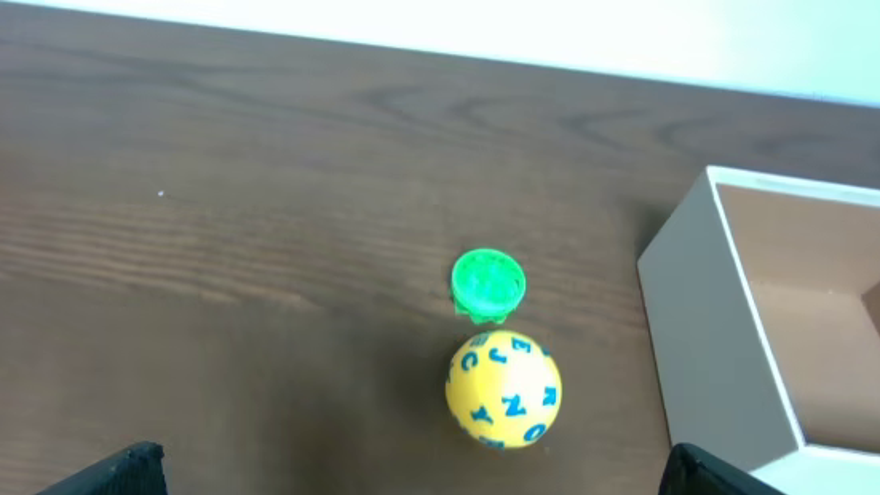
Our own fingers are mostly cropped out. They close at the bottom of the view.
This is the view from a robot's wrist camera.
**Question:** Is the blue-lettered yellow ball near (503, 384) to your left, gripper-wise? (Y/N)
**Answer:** N

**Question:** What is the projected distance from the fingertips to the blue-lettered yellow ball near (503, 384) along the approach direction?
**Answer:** 0.153 metres

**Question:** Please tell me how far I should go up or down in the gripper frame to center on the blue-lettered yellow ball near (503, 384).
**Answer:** down 0.093 metres

